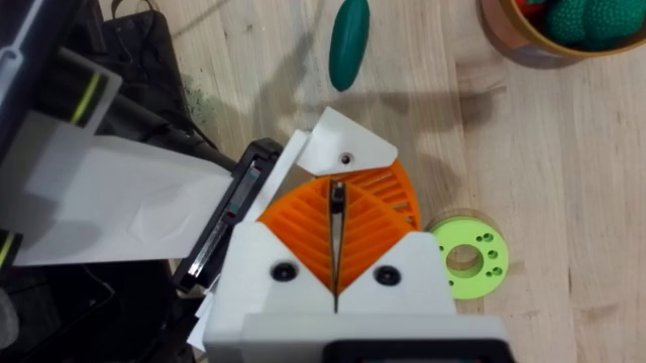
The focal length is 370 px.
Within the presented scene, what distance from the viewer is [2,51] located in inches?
4.05

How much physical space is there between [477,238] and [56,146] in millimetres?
373

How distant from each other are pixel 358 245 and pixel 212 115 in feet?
1.066

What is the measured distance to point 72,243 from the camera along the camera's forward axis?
0.157 m

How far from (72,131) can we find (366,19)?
0.941 feet

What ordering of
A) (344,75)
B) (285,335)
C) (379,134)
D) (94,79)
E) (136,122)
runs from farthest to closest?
(379,134) → (344,75) → (136,122) → (94,79) → (285,335)

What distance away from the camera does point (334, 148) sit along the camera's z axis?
0.743 ft

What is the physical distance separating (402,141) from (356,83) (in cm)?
7.8

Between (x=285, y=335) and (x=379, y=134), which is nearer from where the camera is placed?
(x=285, y=335)

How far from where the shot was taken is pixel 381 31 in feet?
1.226

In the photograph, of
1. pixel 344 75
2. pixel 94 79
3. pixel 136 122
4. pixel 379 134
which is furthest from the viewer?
pixel 379 134

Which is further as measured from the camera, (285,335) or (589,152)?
(589,152)

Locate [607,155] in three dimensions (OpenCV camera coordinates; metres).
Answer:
(0.282, -0.021, 0.371)

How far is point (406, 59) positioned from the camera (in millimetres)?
376

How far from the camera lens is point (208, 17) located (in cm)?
39.1

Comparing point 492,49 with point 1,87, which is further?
point 492,49

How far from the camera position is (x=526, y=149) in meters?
0.379

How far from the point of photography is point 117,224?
0.170 metres

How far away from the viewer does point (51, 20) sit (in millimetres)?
106

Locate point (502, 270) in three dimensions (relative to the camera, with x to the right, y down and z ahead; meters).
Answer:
(0.185, 0.100, 0.391)

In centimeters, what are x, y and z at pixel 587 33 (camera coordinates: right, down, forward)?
(19.2, -10.5, 27.1)

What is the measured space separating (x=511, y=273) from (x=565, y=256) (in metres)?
0.058

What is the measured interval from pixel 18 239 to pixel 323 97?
304 millimetres
